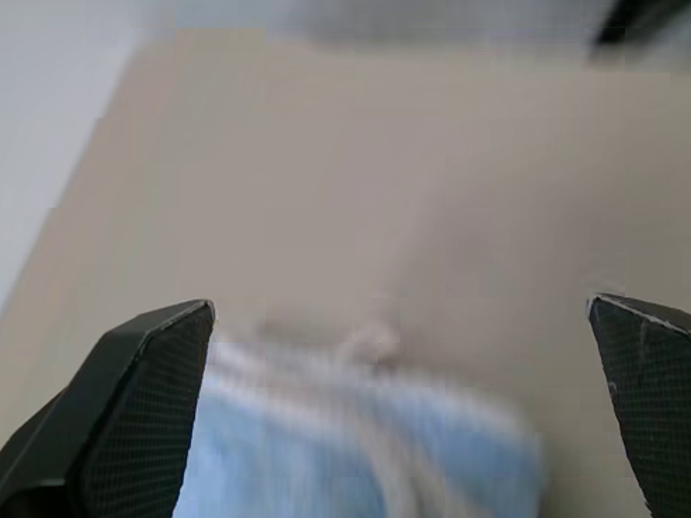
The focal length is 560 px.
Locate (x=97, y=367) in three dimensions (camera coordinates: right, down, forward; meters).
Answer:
(-0.031, 0.014, 0.069)

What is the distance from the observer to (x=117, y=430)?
6.3 centimetres

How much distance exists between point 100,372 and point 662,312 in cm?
7.9

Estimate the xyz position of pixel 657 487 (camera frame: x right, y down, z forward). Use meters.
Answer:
(0.046, 0.034, 0.079)

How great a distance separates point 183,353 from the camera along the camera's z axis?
85mm

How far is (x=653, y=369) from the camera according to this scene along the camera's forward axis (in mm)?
79

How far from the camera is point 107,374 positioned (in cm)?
6.7

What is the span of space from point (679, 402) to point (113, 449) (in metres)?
0.07

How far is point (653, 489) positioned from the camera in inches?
3.15

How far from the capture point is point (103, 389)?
0.06 metres

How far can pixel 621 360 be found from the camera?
0.09 meters

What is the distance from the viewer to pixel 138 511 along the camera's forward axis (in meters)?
0.07

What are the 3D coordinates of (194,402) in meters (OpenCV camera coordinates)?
(-0.025, 0.024, 0.091)

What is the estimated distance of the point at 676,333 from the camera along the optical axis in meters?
0.07
